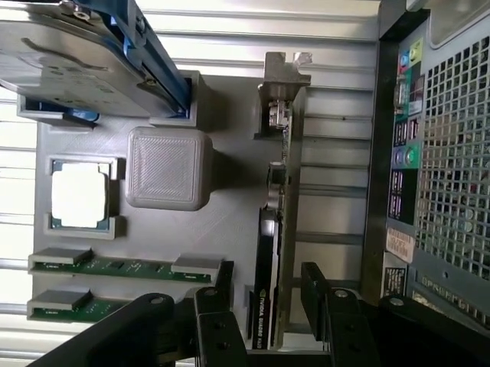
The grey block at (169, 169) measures 3.0 cm across.
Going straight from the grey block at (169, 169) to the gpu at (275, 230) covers 8.6 cm.
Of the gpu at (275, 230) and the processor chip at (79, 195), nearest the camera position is the gpu.
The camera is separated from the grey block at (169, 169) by 10.3 cm.
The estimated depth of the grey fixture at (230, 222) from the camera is 24.6 cm.
